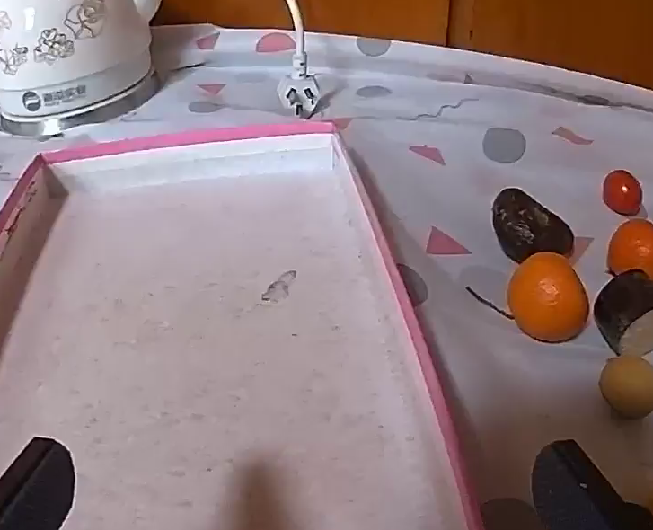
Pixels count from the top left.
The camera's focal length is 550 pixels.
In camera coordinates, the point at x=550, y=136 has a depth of 363 mm.
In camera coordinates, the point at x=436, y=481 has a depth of 166 mm.
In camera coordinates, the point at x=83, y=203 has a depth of 313 mm.
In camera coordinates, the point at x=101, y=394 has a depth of 201 mm.
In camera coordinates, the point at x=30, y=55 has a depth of 365 mm.
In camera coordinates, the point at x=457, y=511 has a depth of 144 mm.
